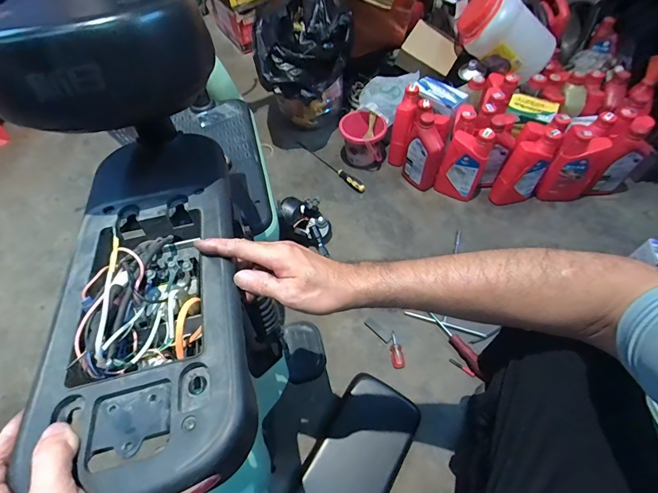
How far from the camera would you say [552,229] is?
1.083 meters

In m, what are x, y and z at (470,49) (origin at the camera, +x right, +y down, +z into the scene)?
(0.490, -0.684, 1.198)

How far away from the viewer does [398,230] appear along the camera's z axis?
104.9 cm

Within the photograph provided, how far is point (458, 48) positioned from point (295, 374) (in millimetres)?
1217

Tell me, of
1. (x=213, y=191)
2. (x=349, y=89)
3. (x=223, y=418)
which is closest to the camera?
(x=223, y=418)

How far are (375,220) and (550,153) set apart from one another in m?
0.538

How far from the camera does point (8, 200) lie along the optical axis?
1.218 metres

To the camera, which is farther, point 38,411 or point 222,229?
point 222,229

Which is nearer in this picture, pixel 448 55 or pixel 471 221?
pixel 471 221

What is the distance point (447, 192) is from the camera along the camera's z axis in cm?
113.1

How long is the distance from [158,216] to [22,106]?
149 mm

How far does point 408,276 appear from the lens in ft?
1.074

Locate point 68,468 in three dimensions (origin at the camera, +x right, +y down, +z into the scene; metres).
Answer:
(-0.171, 0.146, 0.226)

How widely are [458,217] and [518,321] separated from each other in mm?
784

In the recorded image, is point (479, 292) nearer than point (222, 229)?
Yes

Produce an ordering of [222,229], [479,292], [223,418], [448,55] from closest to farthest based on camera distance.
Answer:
[223,418]
[479,292]
[222,229]
[448,55]

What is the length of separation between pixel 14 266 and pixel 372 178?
1139 mm

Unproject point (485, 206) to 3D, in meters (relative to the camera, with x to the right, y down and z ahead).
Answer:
(0.515, -0.132, 1.137)

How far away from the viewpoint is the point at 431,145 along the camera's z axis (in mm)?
1020

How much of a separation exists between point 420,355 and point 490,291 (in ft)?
1.827

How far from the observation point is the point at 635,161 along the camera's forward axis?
3.467 feet

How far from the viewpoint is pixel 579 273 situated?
29.5 cm

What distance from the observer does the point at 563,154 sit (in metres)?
0.991
